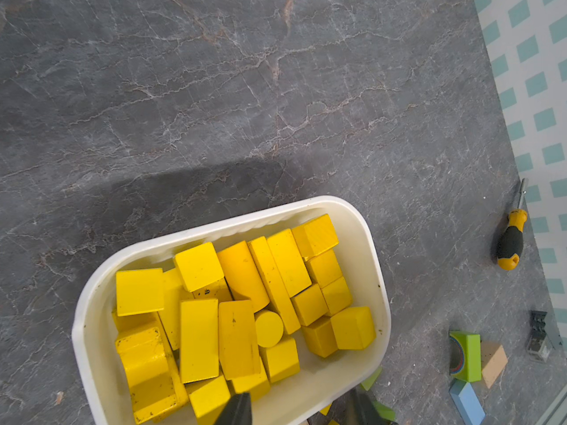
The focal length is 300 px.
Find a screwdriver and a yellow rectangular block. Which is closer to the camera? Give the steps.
Screwdriver: at (510, 246), depth ≈ 47.7 cm
Yellow rectangular block: at (200, 311), depth ≈ 24.5 cm
Comparison: 24.5 < 47.7
Closer to the camera: yellow rectangular block
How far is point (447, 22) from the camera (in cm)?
49.2
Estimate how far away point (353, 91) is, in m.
0.383
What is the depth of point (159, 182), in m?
0.268
